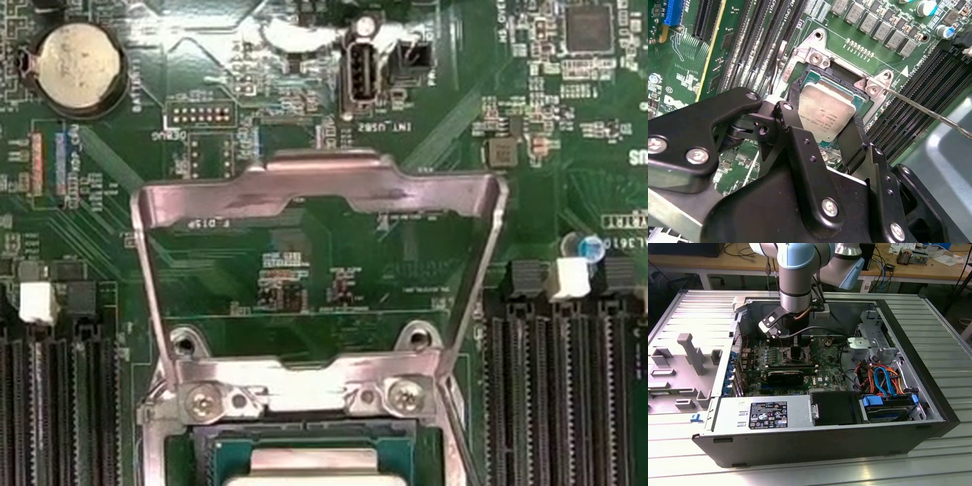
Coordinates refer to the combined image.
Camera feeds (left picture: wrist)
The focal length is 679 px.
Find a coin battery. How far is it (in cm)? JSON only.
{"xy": [82, 65], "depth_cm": 15.6}
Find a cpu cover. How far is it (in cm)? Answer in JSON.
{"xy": [318, 186], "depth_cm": 10.9}
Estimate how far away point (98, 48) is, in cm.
15.6
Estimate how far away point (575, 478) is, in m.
0.156
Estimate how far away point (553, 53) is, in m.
0.163
